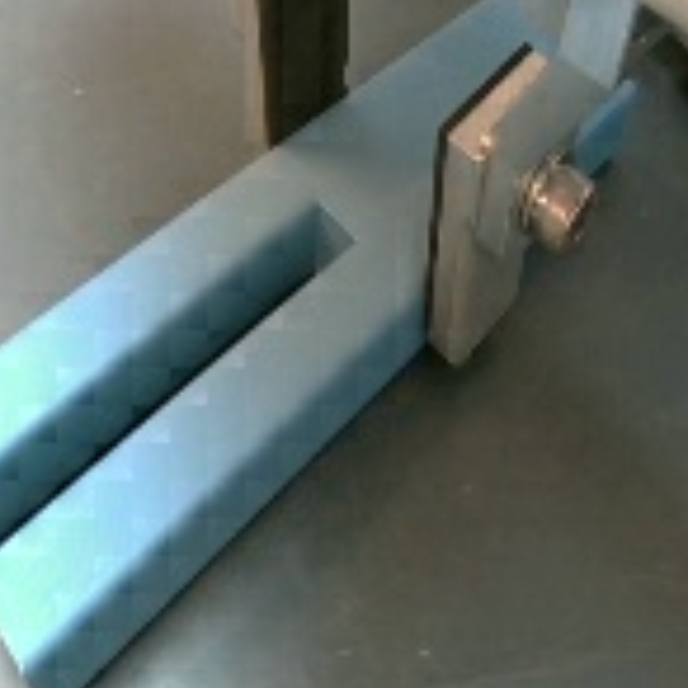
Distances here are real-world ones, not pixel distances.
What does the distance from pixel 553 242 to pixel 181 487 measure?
65 mm

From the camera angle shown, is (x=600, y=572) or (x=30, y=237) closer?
(x=600, y=572)

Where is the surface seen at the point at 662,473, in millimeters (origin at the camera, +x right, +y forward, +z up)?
(59, 135, -18)

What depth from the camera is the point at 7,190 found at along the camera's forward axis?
0.156 metres

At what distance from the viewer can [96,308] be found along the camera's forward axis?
0.416 feet

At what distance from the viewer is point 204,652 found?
0.113 metres

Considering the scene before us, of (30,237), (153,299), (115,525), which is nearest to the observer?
(115,525)

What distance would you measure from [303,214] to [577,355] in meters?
0.058

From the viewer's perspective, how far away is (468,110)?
11.4 centimetres

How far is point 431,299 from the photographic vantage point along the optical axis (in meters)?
0.136

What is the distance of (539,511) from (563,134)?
0.160ft

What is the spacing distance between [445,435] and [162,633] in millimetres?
56

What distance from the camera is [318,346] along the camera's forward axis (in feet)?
0.417

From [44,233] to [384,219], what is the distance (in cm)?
7.0

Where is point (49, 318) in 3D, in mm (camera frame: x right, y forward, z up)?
(-50, 125, 3)

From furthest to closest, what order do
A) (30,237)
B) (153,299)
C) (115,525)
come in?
(30,237)
(153,299)
(115,525)

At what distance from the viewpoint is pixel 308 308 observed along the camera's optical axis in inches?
5.14

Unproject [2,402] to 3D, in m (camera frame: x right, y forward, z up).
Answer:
(-0.054, 0.116, -0.007)

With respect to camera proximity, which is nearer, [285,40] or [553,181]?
[553,181]

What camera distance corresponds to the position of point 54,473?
0.121 metres

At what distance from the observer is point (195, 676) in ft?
0.366

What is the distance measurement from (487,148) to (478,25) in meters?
0.077

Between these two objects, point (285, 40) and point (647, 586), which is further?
point (285, 40)
